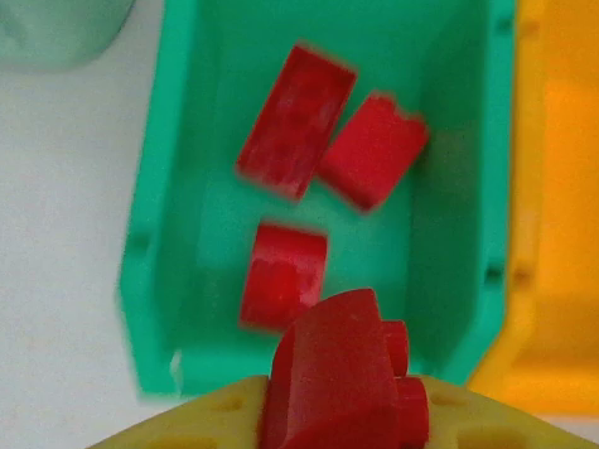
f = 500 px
camera-nearest of the spot at pixel (421,160) and the spot at pixel (133,312)	the spot at pixel (133,312)
est. distance the spot at pixel (421,160) to the spot at pixel (530,160)	6.9 cm
the spot at pixel (382,62) or the spot at pixel (530,160) in front	the spot at pixel (530,160)
